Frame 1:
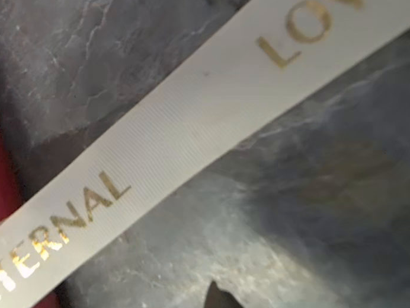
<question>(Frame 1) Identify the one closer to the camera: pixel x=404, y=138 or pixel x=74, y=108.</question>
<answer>Pixel x=404, y=138</answer>
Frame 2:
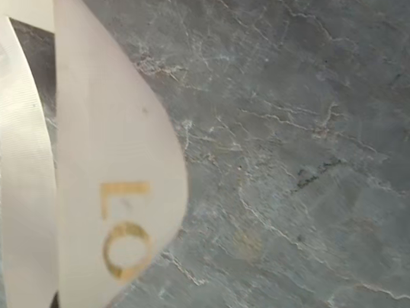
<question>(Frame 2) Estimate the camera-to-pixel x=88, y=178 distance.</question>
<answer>74 millimeters</answer>
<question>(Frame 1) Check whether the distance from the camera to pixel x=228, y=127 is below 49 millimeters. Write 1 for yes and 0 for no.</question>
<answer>0</answer>
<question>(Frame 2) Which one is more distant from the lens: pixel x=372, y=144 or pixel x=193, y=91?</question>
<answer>Pixel x=372, y=144</answer>
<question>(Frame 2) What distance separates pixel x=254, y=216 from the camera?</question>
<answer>282 millimeters</answer>
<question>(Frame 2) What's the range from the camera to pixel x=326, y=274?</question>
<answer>314 millimeters</answer>
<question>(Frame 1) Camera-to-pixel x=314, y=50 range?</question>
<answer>104 millimeters</answer>
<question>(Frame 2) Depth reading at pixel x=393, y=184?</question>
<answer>305 millimeters</answer>
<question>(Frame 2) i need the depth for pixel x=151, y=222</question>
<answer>78 millimeters</answer>
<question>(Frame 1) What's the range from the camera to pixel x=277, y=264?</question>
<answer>126 millimeters</answer>
